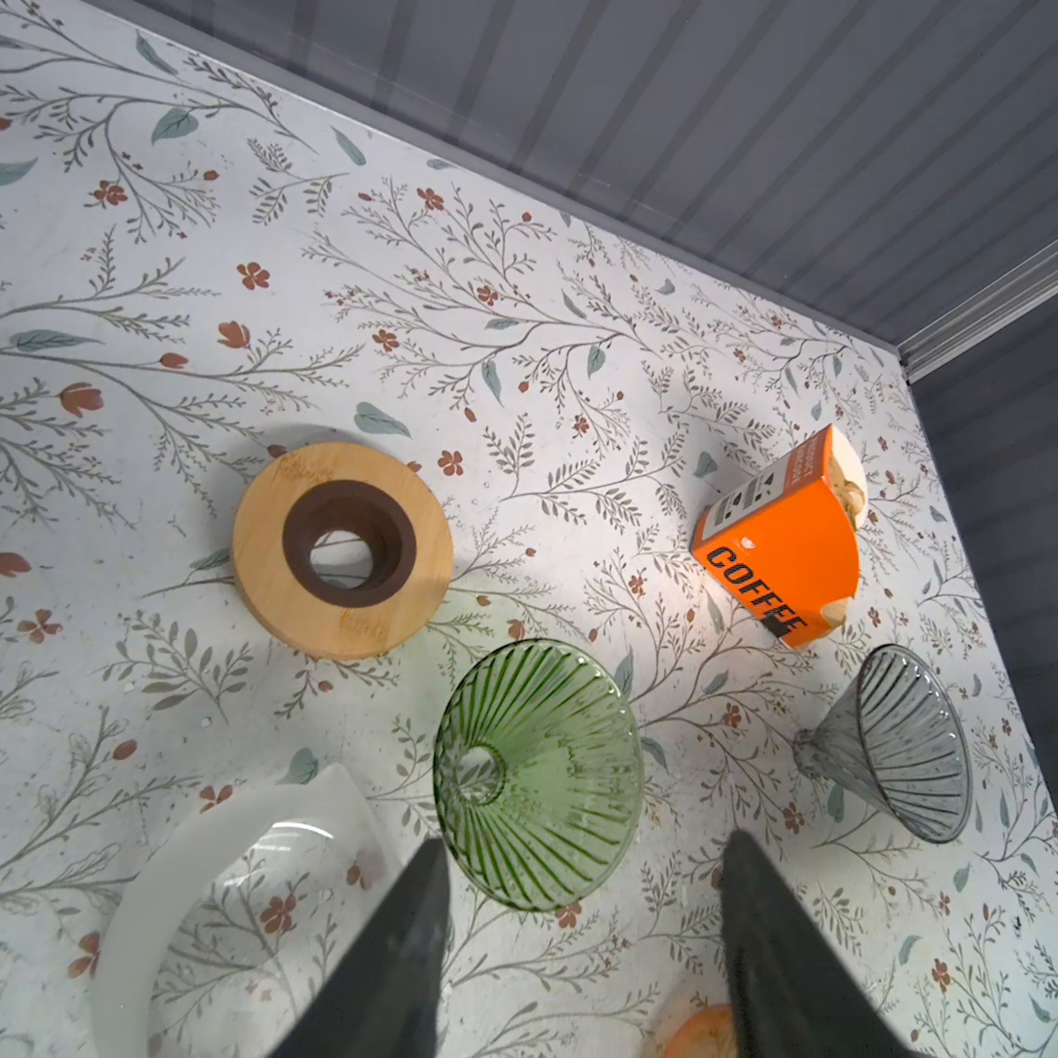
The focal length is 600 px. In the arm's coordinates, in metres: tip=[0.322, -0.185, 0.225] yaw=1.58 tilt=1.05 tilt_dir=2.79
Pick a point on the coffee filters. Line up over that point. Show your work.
Coffee filters: at (851, 495)
Spot straight below the gripper: (323, 869)
Gap right in the picture ≈ 0.273 m
Gap up in the picture ≈ 0.199 m
Picture right, in the arm's axes = (cos(yaw), sin(yaw)) = (cos(1.58), sin(1.58)) = (-0.009, 1.000)
Picture up, in the arm's axes = (-sin(yaw), cos(yaw)) = (-1.000, -0.009)
Move = gap right × picture right + gap up × picture up = 0.273 × (-0.009, 1.000) + 0.199 × (-1.000, -0.009) = (-0.201, 0.271) m
New position = tip + move = (0.322, -0.185) + (-0.201, 0.271) = (0.121, 0.086) m
Distance to move = √((-0.201)² + 0.271²) = 0.337 m
Lined up before moving (within 0.02 m)? 0.337 ≥ 0.02, so no
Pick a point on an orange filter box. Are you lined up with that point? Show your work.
Orange filter box: at (780, 540)
Spot straight below the gripper: (323, 869)
Gap right in the picture ≈ 0.241 m
Gap up in the picture ≈ 0.176 m
Picture right, in the arm's axes = (cos(yaw), sin(yaw)) = (cos(1.58), sin(1.58)) = (-0.009, 1.000)
Picture up, in the arm's axes = (-sin(yaw), cos(yaw)) = (-1.000, -0.009)
Move = gap right × picture right + gap up × picture up = 0.241 × (-0.009, 1.000) + 0.176 × (-1.000, -0.009) = (-0.178, 0.239) m
New position = tip + move = (0.322, -0.185) + (-0.178, 0.239) = (0.144, 0.054) m
Distance to move = √((-0.178)² + 0.239²) = 0.298 m
Lined up (within 0.02 m)? 0.298 ≥ 0.02, so no
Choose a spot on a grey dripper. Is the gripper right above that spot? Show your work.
Grey dripper: at (890, 741)
Spot straight below the gripper: (323, 869)
Gap right in the picture ≈ 0.349 m
Gap up in the picture ≈ 0.067 m
Picture right, in the arm's axes = (cos(yaw), sin(yaw)) = (cos(1.58), sin(1.58)) = (-0.009, 1.000)
Picture up, in the arm's axes = (-sin(yaw), cos(yaw)) = (-1.000, -0.009)
Move = gap right × picture right + gap up × picture up = 0.349 × (-0.009, 1.000) + 0.067 × (-1.000, -0.009) = (-0.070, 0.348) m
New position = tip + move = (0.322, -0.185) + (-0.070, 0.348) = (0.252, 0.163) m
Distance to move = √((-0.070)² + 0.348²) = 0.355 m
Lined up (within 0.02 m)? 0.355 ≥ 0.02, so no
